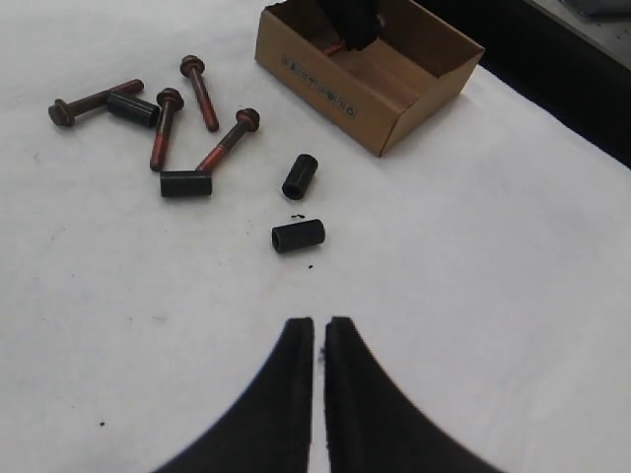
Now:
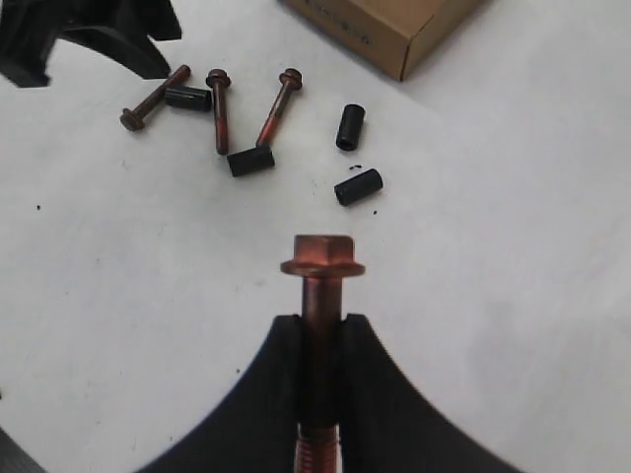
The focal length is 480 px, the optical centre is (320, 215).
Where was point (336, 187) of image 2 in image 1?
[274, 229]
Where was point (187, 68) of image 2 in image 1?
[141, 83]
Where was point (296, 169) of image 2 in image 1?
[233, 205]
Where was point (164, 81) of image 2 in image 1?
[111, 87]
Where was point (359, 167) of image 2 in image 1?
[302, 216]
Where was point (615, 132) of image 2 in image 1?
[554, 241]
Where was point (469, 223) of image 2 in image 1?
[407, 298]
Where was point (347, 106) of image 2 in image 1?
[301, 156]
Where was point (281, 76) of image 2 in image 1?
[238, 113]
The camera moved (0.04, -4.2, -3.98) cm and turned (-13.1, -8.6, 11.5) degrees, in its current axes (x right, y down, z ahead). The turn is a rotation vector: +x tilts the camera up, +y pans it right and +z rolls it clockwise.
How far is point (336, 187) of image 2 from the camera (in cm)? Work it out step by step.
In image 1: (274, 229)
Lens distortion: small
Without the rotation = (274, 229) rotated by (13.1, 8.6, -11.5) degrees = (338, 120)
Disparity in y = 120 − 187 = -67 px
Pixels from centre = 120 − 215 = -95 px
Depth = (focal length × move down − pixels from centre × move ahead) ÷ disparity = (480 × (-4.2) − (-95) × (-3.98)) ÷ (-67) = (-2016 − 378.1) ÷ (-67) = -2394.1 ÷ (-67) = 35.7 cm
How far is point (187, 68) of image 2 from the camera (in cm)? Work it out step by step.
In image 1: (141, 83)
Lens distortion: small
Without the rotation = (141, 83) rotated by (13.1, 8.6, -11.5) degrees = (174, 0)
Disparity in y = 0 − 68 = -68 px
Pixels from centre = 0 − 215 = -215 px
Depth = (focal length × move down − pixels from centre × move ahead) ÷ disparity = (480 × (-4.2) − (-215) × (-3.98)) ÷ (-68) = (-2016 − 855.7) ÷ (-68) = -2871.7 ÷ (-68) = 42.2 cm
